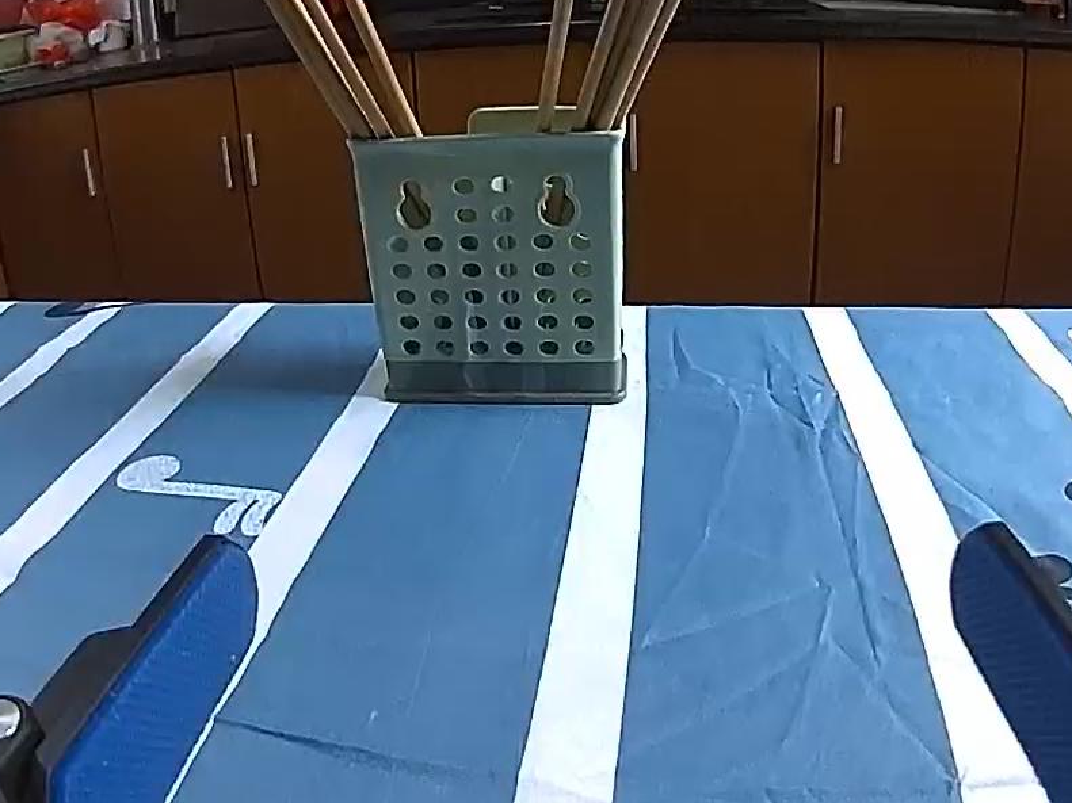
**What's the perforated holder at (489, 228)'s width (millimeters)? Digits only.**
127

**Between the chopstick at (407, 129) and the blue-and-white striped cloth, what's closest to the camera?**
blue-and-white striped cloth

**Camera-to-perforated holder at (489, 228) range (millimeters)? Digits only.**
400

